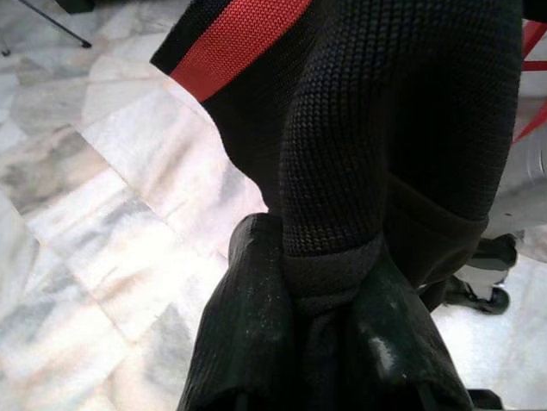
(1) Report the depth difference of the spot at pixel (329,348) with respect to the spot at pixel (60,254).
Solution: roughly -0.957 m
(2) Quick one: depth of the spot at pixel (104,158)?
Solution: roughly 1.146 m
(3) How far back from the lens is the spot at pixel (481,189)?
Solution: roughly 0.081 m
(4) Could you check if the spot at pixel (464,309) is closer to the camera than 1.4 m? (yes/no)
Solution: yes
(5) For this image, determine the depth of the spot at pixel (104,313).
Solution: roughly 0.917 m
